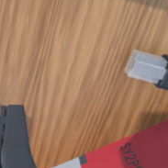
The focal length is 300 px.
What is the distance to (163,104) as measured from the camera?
0.548ft

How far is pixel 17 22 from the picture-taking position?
13.6 centimetres

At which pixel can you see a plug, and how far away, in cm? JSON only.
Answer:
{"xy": [162, 71], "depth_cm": 14.6}

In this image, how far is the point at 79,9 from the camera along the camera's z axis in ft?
0.46

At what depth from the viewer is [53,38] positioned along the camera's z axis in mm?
143

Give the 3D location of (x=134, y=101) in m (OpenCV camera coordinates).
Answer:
(0.025, 0.009, 0.164)

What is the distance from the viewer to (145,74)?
145mm

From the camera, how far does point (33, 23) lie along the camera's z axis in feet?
0.45

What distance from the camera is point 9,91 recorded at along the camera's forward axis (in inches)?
5.92

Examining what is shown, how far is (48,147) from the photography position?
168 mm
